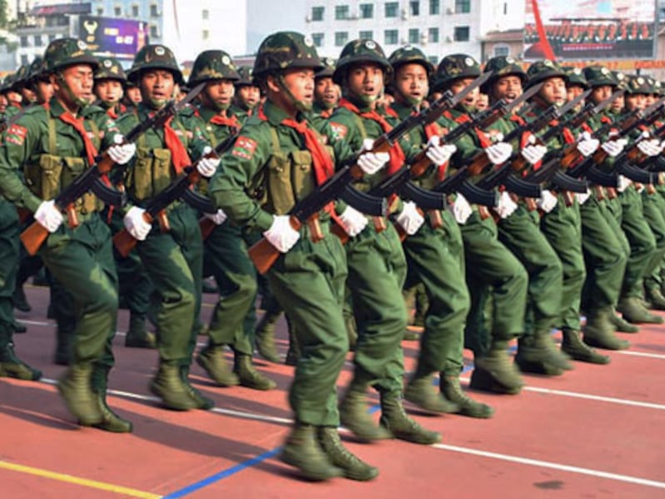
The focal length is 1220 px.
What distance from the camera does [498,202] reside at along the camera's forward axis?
25.7 ft

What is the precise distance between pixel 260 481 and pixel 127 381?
2625mm

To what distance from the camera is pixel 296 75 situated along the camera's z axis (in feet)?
20.4

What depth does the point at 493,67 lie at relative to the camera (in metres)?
8.76

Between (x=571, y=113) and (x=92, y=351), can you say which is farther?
(x=571, y=113)

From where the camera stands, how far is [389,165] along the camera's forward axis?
6.95 metres

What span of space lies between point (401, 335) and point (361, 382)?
0.33 m

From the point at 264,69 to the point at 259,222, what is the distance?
36.4 inches

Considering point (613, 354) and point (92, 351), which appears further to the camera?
point (613, 354)

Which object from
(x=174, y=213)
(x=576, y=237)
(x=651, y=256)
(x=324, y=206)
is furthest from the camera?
(x=651, y=256)

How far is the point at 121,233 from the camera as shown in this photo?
738cm

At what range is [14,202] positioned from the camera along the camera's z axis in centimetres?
659

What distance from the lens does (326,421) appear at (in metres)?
5.80

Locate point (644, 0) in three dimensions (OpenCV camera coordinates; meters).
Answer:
(18.55, -14.79, 72.74)

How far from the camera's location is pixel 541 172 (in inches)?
336

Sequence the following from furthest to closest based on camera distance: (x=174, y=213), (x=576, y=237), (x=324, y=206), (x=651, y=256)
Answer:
(x=651, y=256), (x=576, y=237), (x=174, y=213), (x=324, y=206)

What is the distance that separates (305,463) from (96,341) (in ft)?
5.07

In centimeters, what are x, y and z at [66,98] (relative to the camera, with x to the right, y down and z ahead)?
(-151, -86, 695)

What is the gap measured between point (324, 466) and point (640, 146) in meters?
5.63

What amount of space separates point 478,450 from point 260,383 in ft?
6.34

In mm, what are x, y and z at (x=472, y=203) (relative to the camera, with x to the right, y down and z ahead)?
(860, -282, 7531)

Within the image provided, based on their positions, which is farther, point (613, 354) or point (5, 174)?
point (613, 354)

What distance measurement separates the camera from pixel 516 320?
7.75 metres
